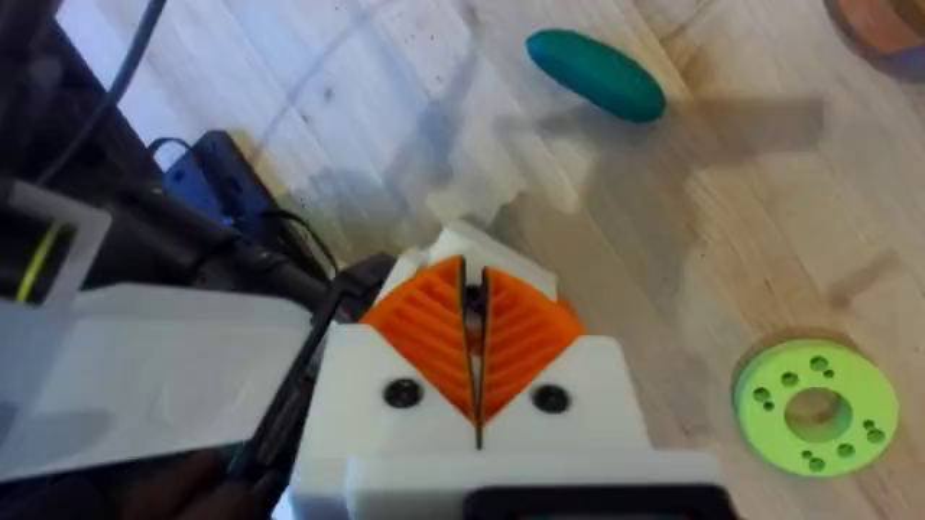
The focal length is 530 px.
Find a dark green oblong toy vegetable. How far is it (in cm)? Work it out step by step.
Pixel: (596, 71)
Edges: (534, 35), (664, 110)
Apparent span = sqrt((664 - 534)^2 + (110 - 35)^2) = 150 px
Real span: about 8.9 cm
Distance = focal length * real span / apparent span = 530 * 8.9 / 150 = 31.4 cm
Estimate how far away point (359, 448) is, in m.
0.12
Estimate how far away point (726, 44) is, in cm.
31.8
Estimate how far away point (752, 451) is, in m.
0.36
